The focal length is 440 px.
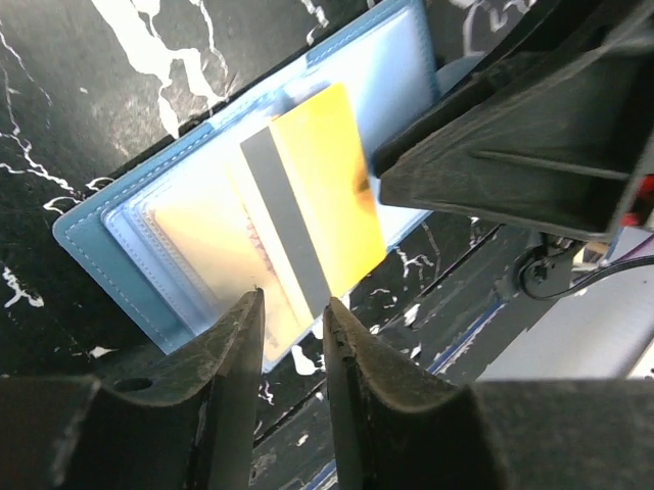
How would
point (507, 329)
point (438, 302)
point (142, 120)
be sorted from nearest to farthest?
1. point (142, 120)
2. point (438, 302)
3. point (507, 329)

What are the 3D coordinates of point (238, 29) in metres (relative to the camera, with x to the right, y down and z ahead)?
(-0.028, -0.069, 0.140)

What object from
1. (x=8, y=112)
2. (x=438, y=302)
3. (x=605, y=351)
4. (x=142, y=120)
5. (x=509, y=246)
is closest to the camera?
(x=8, y=112)

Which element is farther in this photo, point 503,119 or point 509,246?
point 509,246

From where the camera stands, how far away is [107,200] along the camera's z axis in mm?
129

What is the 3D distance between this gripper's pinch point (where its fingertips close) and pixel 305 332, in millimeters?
48

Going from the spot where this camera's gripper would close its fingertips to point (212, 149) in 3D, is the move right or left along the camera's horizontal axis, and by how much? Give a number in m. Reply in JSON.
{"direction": "left", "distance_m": 0.025}

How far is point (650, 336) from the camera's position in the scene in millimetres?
694

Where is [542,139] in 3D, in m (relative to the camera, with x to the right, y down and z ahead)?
(0.073, -0.036, 0.155)

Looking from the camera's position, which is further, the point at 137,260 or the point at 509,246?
the point at 509,246

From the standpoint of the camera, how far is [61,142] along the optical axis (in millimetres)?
119

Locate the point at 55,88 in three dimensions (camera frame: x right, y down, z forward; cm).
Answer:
(-7.3, -4.2, 11.4)

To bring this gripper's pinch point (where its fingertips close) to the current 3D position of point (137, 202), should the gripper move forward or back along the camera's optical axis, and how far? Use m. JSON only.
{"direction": "back", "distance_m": 0.018}

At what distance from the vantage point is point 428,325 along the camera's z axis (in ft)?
0.918

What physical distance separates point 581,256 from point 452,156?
26.7cm

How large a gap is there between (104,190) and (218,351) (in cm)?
7.0

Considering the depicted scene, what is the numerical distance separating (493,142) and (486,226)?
0.132 metres

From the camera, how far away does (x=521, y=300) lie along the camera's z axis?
0.352m

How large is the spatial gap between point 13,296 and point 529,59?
192 mm

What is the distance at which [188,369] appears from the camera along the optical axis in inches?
3.21

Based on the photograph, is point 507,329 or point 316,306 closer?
point 316,306

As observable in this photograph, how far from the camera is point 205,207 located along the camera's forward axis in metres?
0.144

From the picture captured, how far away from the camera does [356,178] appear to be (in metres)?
0.178

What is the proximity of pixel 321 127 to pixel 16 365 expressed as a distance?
0.420 feet

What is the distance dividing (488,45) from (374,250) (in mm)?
116

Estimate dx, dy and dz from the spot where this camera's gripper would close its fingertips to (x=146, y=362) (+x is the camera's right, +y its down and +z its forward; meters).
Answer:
(-0.055, 0.025, 0.012)

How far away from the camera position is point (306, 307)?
0.187m
